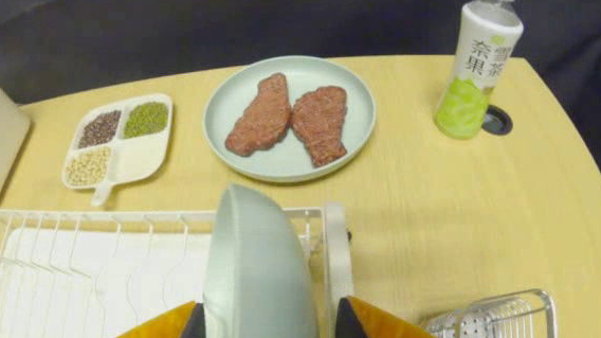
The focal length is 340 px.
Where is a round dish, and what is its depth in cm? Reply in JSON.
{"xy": [281, 165], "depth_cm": 40.1}
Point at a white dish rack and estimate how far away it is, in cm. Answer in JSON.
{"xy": [70, 273], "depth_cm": 32.8}
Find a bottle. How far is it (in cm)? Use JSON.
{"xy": [493, 28], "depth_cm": 23.2}
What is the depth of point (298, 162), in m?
0.400
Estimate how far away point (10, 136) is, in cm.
43.9
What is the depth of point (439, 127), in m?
0.399
